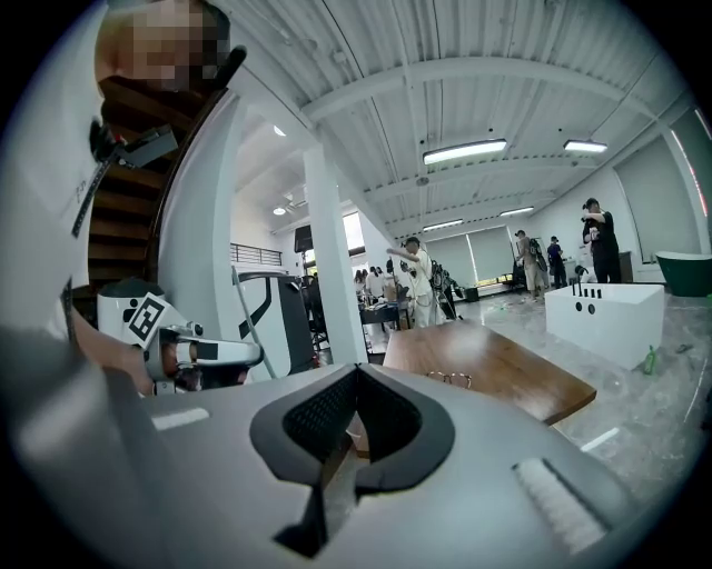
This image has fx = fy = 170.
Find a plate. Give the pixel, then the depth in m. I can't answer that: there isn't a plate in the photo.
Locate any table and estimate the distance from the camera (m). 501,372, 0.40 m
